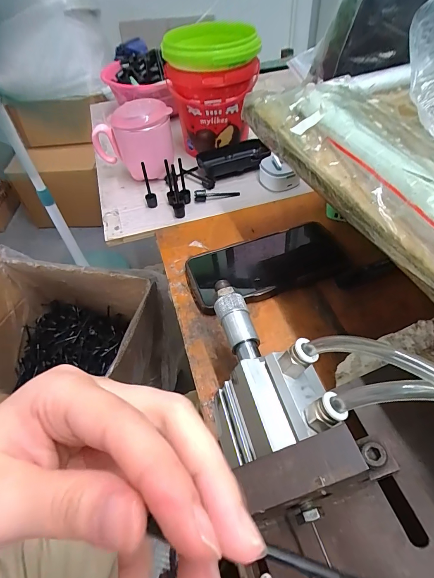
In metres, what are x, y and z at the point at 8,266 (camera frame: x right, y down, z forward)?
(-0.540, -0.060, 0.847)

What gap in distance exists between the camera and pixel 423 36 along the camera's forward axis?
8.70 inches

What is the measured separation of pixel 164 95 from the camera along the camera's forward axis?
0.570 metres

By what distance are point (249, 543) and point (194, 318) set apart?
0.244 meters

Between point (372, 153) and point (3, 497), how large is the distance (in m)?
0.244

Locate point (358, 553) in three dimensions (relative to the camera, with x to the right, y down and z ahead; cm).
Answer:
(7.5, 14.0, 17.2)

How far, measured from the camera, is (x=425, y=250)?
0.527 feet

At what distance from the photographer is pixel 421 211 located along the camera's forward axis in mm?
168

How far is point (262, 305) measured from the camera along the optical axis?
325 millimetres

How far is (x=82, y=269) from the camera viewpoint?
2.543ft

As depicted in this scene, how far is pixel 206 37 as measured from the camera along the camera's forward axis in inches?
18.59

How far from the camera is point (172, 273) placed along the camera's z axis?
369mm

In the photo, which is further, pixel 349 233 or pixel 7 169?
pixel 7 169

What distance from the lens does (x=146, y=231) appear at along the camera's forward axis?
1.393ft

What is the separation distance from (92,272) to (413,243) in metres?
0.718

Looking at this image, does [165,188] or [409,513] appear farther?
[165,188]

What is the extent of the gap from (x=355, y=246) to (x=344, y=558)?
0.925ft

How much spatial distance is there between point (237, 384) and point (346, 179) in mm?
146

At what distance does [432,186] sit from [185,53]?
0.377 meters

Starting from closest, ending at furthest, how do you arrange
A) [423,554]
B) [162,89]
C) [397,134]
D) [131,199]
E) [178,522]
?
[178,522] → [423,554] → [397,134] → [131,199] → [162,89]

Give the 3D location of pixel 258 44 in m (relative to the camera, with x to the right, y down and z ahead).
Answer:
(0.056, -0.331, 0.441)

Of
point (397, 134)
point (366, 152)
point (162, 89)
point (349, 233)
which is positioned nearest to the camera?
point (366, 152)
